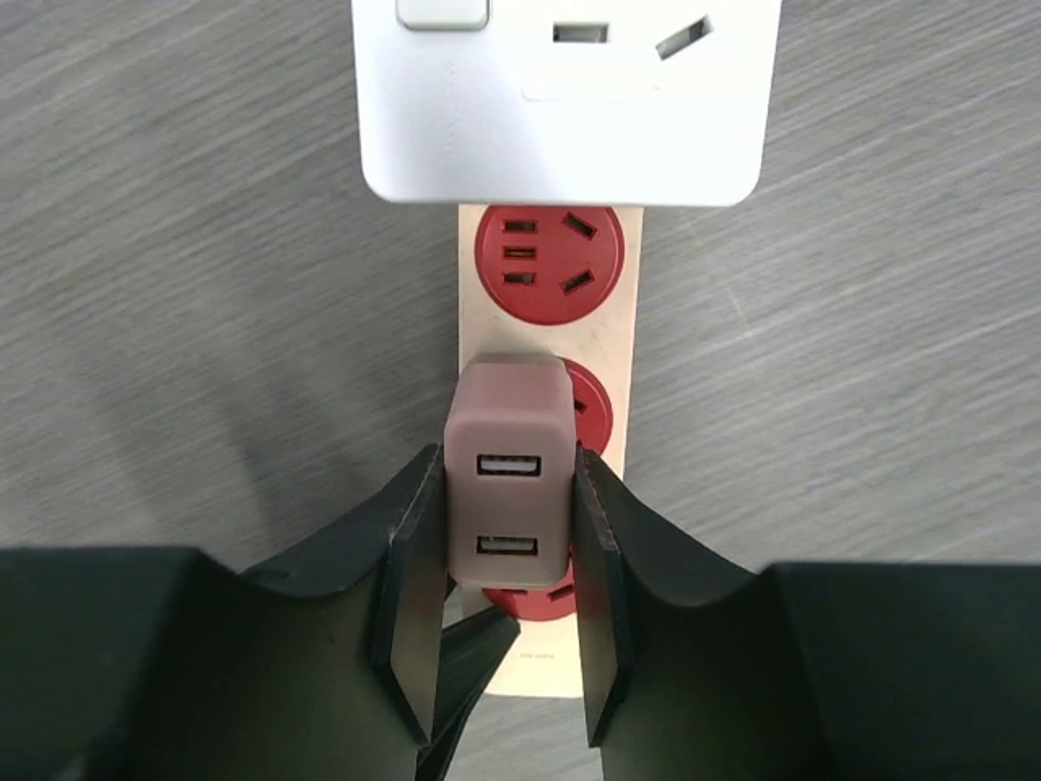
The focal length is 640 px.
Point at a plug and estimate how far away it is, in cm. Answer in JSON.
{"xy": [511, 415], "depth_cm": 12.2}
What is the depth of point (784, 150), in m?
0.193
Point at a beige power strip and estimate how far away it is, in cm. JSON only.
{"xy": [540, 666], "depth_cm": 18.8}
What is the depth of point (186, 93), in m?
0.193
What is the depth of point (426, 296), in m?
0.203
